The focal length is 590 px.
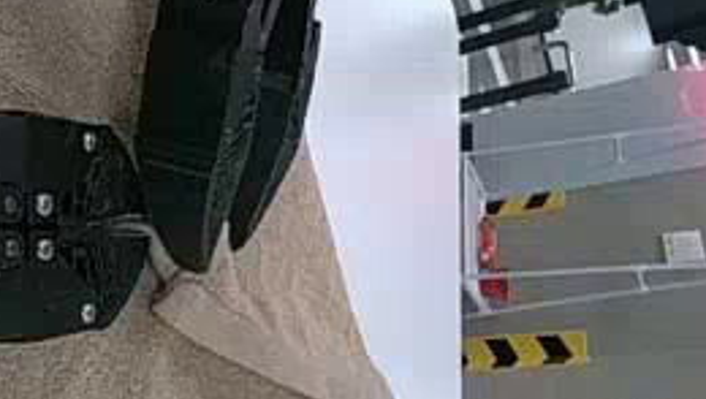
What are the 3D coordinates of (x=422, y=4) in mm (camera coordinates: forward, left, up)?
(731, -84, 238)

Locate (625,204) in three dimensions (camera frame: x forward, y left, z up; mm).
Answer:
(2289, -1055, -23)

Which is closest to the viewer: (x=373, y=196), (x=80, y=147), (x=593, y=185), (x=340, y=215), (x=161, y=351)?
(x=80, y=147)

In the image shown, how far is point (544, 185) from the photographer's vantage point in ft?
8.209

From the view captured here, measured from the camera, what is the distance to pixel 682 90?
2.455 meters

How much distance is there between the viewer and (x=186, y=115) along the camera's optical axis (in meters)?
0.180

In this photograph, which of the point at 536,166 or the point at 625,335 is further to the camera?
the point at 536,166

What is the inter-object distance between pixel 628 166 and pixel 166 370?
8.101 ft

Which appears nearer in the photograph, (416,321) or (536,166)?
(416,321)

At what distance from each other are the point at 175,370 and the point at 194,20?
0.129 m

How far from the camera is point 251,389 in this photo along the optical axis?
0.258 m

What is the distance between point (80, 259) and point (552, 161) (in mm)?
2555

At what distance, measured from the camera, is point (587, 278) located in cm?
218.7

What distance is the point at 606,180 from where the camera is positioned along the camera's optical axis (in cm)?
240.3

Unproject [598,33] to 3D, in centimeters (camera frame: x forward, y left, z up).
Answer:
(866.2, -355.9, 239.8)

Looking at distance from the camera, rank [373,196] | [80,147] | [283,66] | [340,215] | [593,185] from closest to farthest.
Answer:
[80,147] < [283,66] < [340,215] < [373,196] < [593,185]

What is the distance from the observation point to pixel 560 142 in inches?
97.12

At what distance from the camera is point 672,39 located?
1927 mm

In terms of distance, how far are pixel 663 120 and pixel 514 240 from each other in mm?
779

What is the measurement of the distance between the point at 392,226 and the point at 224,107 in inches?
12.94

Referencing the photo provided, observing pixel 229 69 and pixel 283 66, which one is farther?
pixel 283 66

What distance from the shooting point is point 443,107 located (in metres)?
0.726

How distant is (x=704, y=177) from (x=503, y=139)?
835 millimetres
